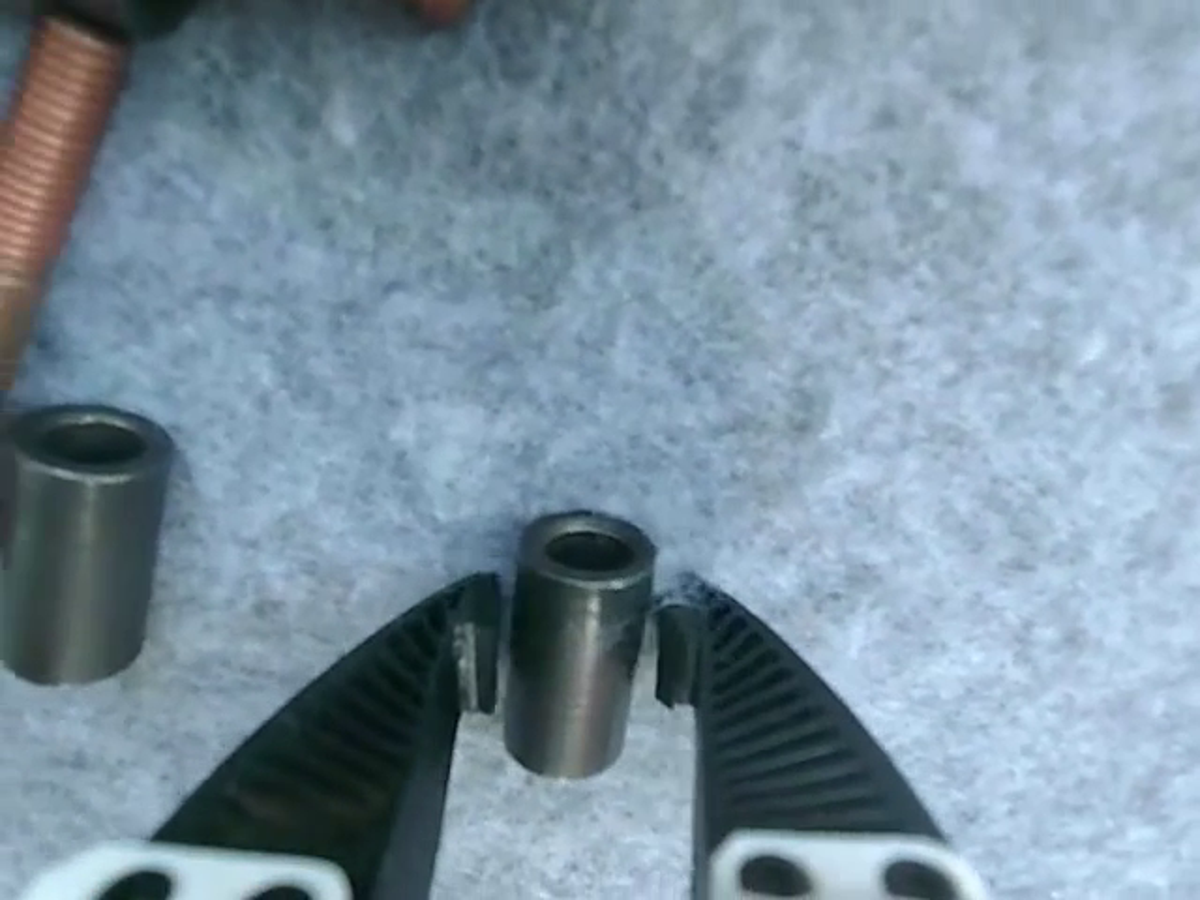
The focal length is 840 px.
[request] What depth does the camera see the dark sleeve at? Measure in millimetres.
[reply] It's 103 millimetres away.
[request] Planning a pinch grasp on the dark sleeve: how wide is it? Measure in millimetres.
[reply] 17 millimetres, roughly.
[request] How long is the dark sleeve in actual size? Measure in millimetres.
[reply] It measures roughly 35 millimetres.
